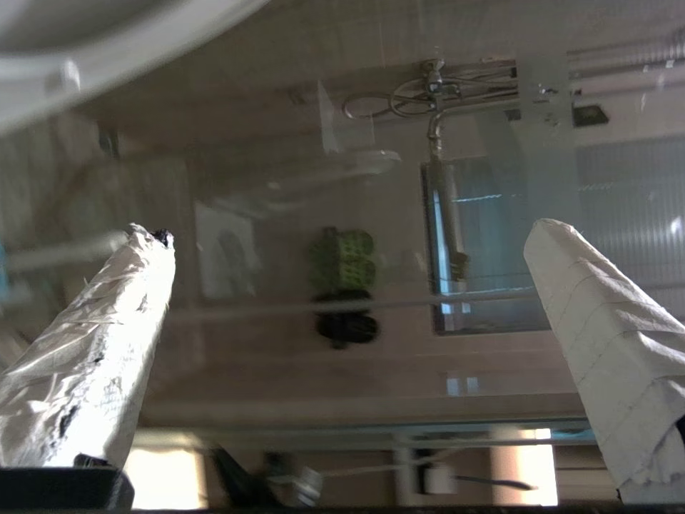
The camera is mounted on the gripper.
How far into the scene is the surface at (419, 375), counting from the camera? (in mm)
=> I'd estimate 1635 millimeters.
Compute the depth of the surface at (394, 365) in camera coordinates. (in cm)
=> 165.2 centimeters.
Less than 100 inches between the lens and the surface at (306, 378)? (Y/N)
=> Y
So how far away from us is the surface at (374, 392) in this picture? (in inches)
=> About 65.1 inches.
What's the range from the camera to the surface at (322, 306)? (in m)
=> I'd say 1.683 meters.
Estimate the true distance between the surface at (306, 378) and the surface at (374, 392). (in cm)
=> Around 25.4 centimeters, point to point.
